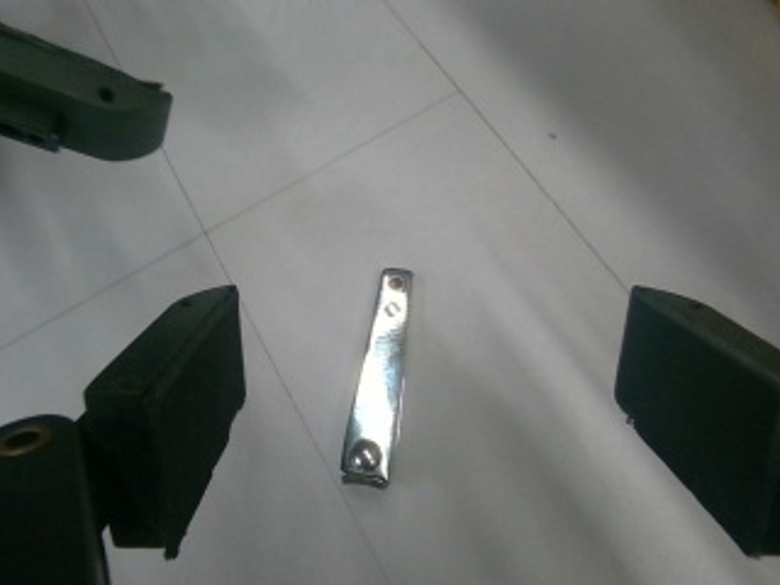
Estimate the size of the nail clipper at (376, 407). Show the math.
True span ≈ 5.7 cm
Endpoints: (361, 484), (404, 272)
Span in the image = √((404 - 361)² + (484 - 272)²) = 216 px
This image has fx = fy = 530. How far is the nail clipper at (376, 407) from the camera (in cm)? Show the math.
Depth = focal length · true span / span in the image = 530 · 5.7 / 216 = 14.0 cm
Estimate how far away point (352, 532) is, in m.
0.130
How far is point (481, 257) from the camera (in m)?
0.150
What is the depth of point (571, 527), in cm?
12.5
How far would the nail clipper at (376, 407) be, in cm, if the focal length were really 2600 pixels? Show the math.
Depth = focal length · true span / span in the image = 2600 · 5.7 / 216 = 68.6 cm
